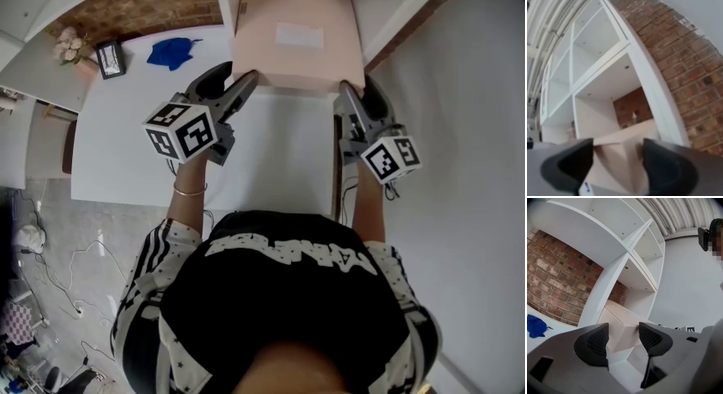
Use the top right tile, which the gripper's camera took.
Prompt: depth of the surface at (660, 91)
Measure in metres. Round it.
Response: about 0.15 m

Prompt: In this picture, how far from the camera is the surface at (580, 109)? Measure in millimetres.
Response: about 317 mm

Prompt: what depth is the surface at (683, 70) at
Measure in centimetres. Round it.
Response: about 40 cm

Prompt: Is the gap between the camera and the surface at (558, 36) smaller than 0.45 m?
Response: no

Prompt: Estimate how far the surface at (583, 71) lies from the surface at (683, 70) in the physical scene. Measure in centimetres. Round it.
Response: about 48 cm

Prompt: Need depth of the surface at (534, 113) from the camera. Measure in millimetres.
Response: about 2886 mm

